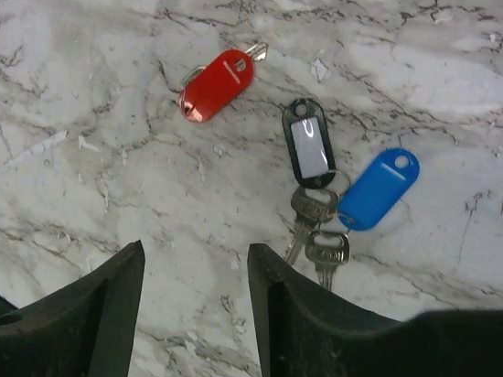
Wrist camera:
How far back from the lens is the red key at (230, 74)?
Maybe 0.19 m.
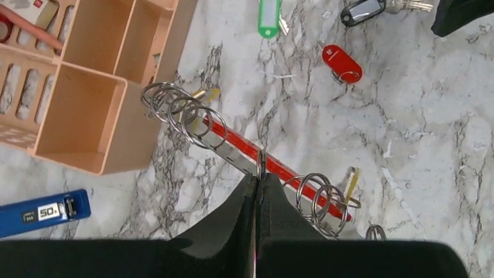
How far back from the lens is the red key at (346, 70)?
Maybe 0.34 m.
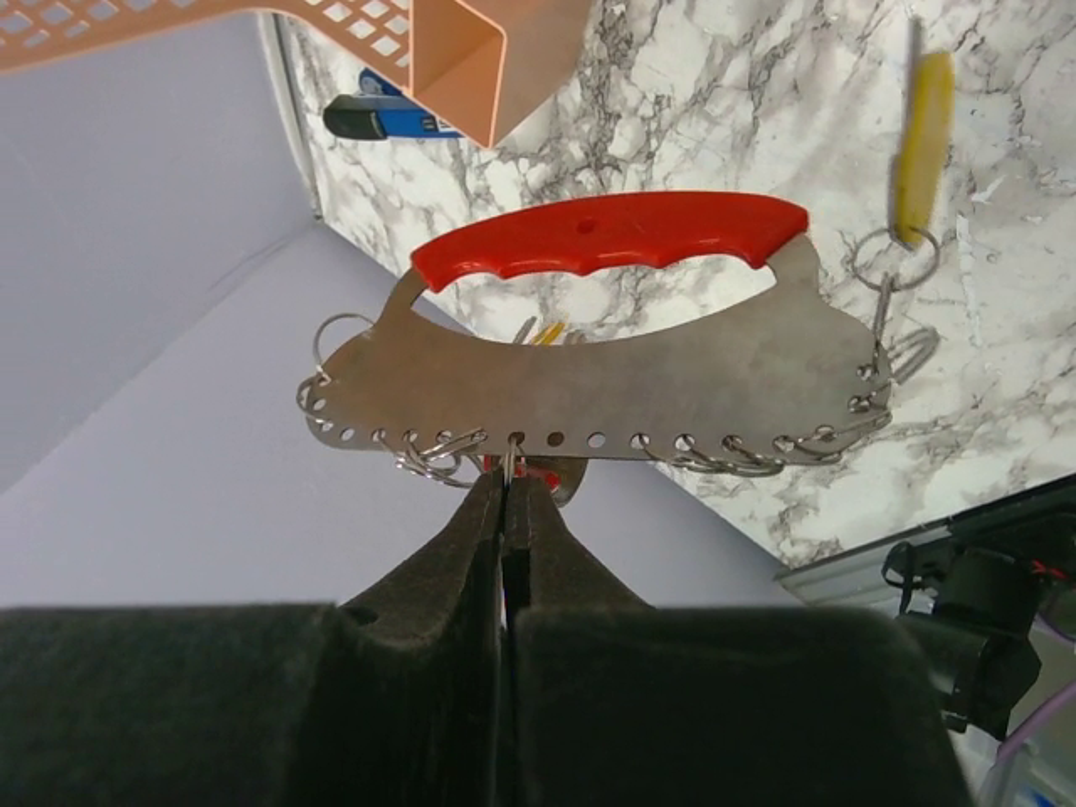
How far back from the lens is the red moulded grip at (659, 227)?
Maybe 0.17 m.
